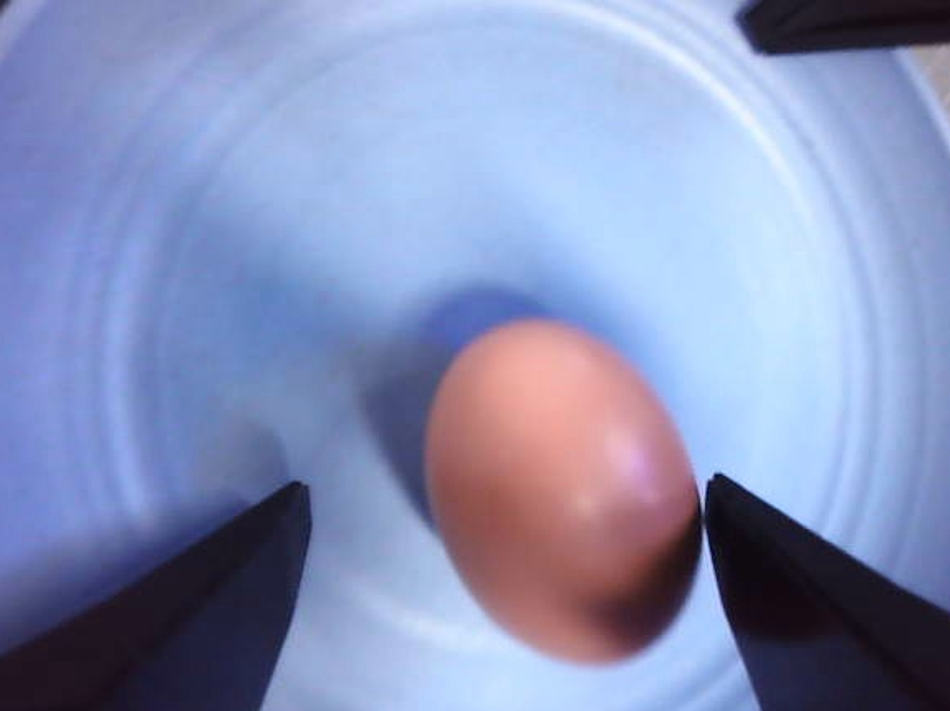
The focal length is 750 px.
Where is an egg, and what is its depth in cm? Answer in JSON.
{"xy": [566, 506], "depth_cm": 11.4}
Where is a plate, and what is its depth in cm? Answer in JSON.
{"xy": [287, 156], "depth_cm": 15.1}
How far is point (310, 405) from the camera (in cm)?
15.2
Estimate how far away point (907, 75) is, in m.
0.190
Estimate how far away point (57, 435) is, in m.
0.128
